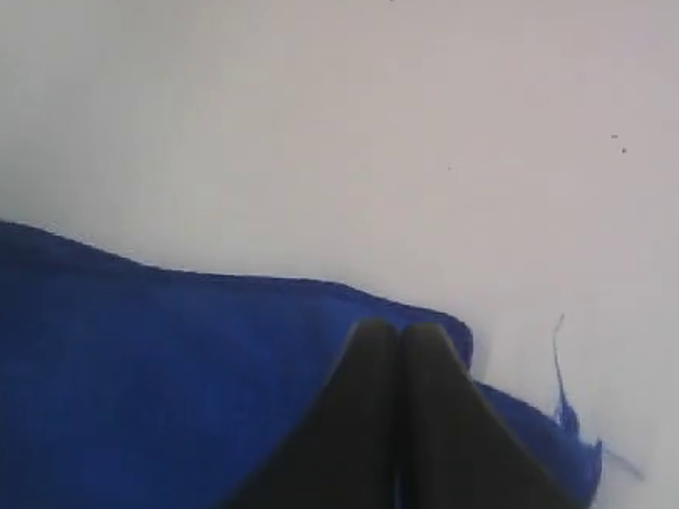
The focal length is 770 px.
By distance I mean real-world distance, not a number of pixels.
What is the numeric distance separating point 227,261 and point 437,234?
0.08 meters

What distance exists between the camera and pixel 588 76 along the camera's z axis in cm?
28.4

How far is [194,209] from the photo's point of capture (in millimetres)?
308

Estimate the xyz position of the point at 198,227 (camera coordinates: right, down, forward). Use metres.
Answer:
(-0.054, -0.011, 0.304)

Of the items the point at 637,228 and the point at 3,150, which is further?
the point at 3,150

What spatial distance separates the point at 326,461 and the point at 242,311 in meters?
0.20

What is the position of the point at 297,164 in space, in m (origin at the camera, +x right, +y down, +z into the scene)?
(-0.016, -0.035, 0.304)

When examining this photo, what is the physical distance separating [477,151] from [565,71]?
47mm

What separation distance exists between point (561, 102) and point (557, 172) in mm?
30

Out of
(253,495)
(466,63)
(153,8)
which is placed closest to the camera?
(253,495)

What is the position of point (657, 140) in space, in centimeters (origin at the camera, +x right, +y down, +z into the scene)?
(11.3, -4.0, 26.6)

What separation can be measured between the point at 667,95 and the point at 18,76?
284mm

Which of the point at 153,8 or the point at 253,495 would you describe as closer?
the point at 253,495

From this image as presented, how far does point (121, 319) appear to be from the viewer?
0.29 meters

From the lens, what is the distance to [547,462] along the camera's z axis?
0.23 metres

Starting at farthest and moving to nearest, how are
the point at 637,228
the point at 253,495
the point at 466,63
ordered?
the point at 466,63, the point at 637,228, the point at 253,495

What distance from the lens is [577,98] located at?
281 mm

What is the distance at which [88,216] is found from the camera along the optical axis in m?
0.32

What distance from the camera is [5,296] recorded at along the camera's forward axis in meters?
0.31

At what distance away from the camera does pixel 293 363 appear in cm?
26.7

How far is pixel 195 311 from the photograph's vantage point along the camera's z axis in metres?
0.29

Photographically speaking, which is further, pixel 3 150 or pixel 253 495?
pixel 3 150
